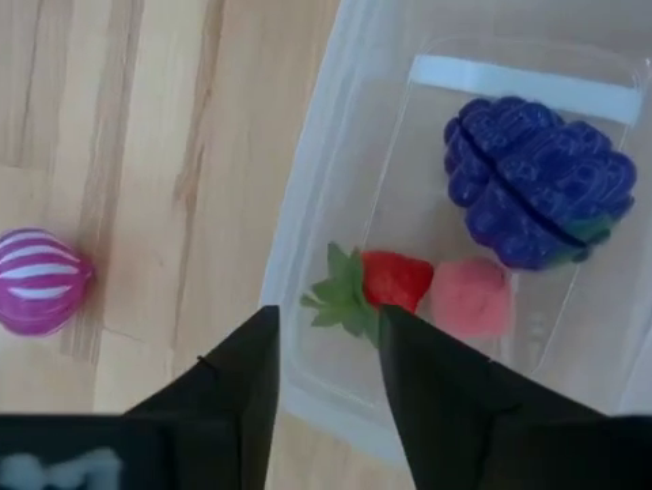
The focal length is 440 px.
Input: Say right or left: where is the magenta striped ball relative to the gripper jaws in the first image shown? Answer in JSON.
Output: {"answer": "left"}
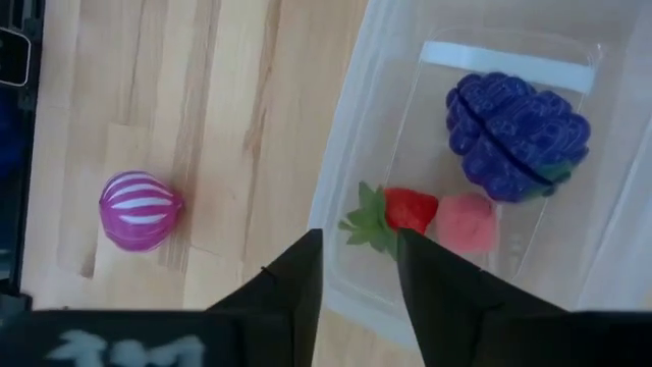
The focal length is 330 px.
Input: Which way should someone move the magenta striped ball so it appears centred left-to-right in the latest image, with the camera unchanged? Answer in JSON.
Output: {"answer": "right"}
